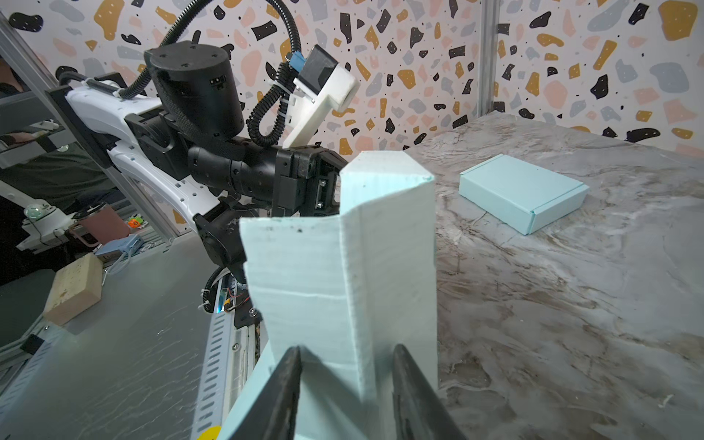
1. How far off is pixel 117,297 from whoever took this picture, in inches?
around 21.5in
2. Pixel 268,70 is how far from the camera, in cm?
around 60.3cm
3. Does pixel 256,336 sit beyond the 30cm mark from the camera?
yep
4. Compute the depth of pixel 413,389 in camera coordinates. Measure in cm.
around 7.0cm
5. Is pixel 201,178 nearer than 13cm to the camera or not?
nope
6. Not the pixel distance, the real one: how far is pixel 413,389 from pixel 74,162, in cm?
around 149.9cm
